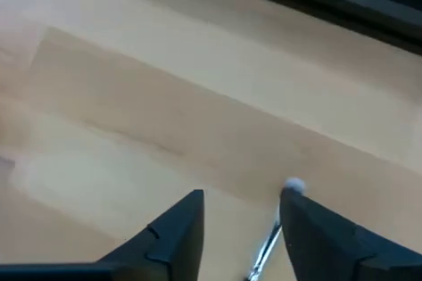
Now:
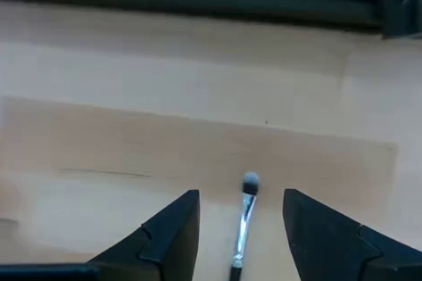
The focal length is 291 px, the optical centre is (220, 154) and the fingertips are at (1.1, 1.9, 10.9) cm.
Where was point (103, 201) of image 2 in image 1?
[118, 167]
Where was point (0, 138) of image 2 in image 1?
[29, 70]
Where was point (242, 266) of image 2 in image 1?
out of view
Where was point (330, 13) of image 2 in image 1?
out of view
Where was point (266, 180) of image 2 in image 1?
[311, 191]
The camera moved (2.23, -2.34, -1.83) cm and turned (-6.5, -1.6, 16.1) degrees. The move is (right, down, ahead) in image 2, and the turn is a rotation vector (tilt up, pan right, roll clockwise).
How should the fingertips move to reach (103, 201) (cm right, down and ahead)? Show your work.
Match in image 1: (118, 167)
Lens distortion: small
Corrected for the turn = (118, 167) rotated by (6.5, 1.6, -16.1) degrees = (130, 161)
Disparity in y = 161 - 201 = -40 px
Pixels from centre = 161 - 154 = 7 px
Depth = (focal length × move down - pixels from centre × move ahead) / disparity = (291 × (-2.34) - 7 × (-1.83)) / (-40) = (-680.94 - (-12.81)) / (-40) = -668.13 / (-40) = 16.7 cm
Right of the camera = (x - centre x) × depth / focal length = (103 - 220) × 16.7 / 291 = -6.7 cm
Down from the camera = (y - centre y) × depth / focal length = (201 - 154) × 16.7 / 291 = 2.7 cm
Offset = (right, down, depth) - fingertips = (-6.7, 2.7, 16.7) - (1.1, 1.9, 10.9) = (-7.8, 0.8, 5.8) cm
Would the fingertips close on that exact spot? no
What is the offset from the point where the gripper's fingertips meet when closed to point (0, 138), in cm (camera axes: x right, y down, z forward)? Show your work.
Match in image 1: (29, 70)
Lens distortion: small
Corrected for the turn = (29, 70) rotated by (6.5, 1.6, -16.1) degrees = (15, 92)
Disparity in y = 92 - 138 = -46 px
Pixels from centre = 92 - 154 = -62 px
Depth = (focal length × move down - pixels from centre × move ahead) / disparity = (291 × (-2.34) - (-62) × (-1.83)) / (-46) = (-680.94 - 113.46) / (-46) = -794.4 / (-46) = 17.3 cm
Right of the camera ≈ -13.3 cm
Down from the camera ≈ -0.9 cm
Offset = (right, down, depth) - fingertips = (-13.3, -0.9, 17.3) - (1.1, 1.9, 10.9) = (-14.4, -2.8, 6.4) cm
Would the fingertips close on that exact spot? no
